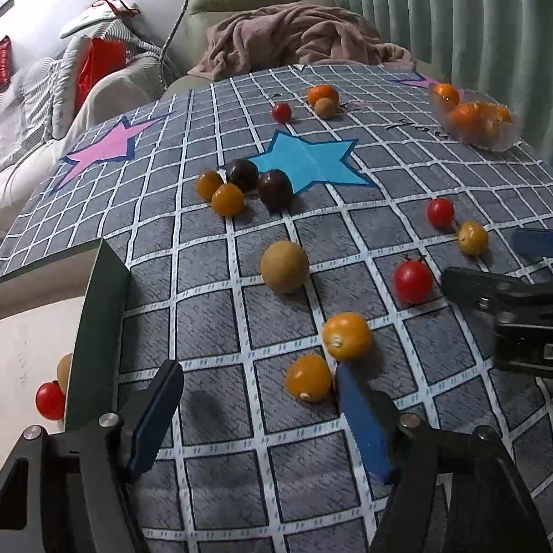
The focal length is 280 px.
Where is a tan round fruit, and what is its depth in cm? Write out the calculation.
Pixel: (283, 264)
Opposite edges: (268, 286), (301, 247)
Apparent span = sqrt((301 - 268)**2 + (286 - 247)**2) = 51 px
True span ~ 2.6 cm
Distance = focal length * true span / apparent span = 280 * 2.6 / 51 = 14.3 cm
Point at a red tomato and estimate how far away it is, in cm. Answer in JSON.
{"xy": [48, 398], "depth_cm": 11.3}
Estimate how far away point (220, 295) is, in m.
0.16
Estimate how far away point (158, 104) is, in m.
0.43
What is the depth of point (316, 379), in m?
0.11
